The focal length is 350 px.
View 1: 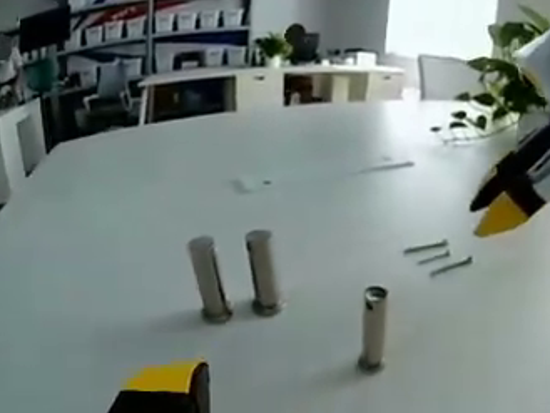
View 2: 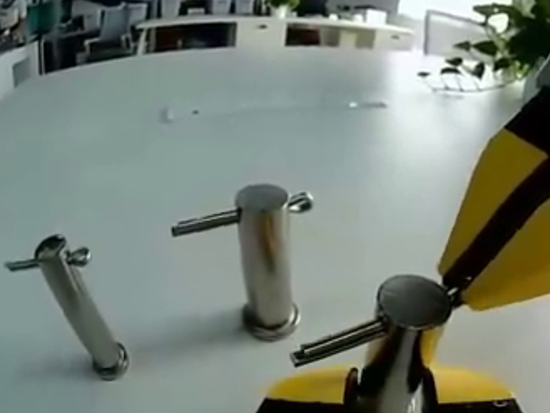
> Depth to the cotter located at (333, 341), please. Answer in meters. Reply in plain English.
Its depth is about 0.08 meters.
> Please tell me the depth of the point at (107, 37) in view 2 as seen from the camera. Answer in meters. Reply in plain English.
About 4.17 meters.
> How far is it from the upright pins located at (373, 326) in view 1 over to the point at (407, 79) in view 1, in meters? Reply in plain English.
Somewhere around 4.10 meters.
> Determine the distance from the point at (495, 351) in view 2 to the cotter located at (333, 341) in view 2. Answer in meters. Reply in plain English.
approx 0.11 meters
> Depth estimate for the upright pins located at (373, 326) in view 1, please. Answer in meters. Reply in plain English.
About 0.19 meters.
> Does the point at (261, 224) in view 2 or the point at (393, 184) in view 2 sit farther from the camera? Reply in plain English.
The point at (393, 184) in view 2 is the more distant one.
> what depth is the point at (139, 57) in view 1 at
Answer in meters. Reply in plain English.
Somewhere near 4.54 meters.
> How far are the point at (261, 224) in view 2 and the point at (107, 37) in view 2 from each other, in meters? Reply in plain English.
About 5.27 meters.
